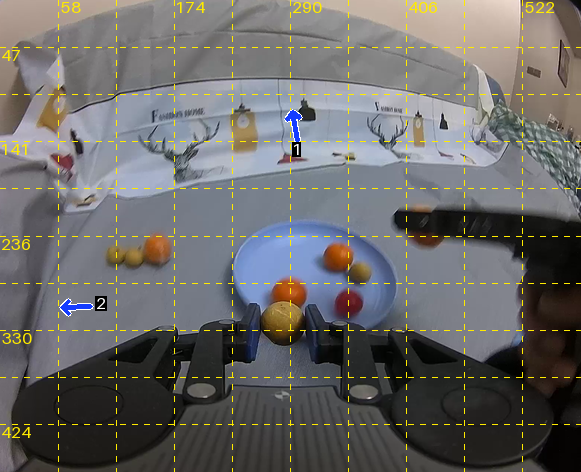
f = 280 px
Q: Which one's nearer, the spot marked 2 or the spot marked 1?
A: spot marked 2
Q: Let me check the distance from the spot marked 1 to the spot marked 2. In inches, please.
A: 25.6
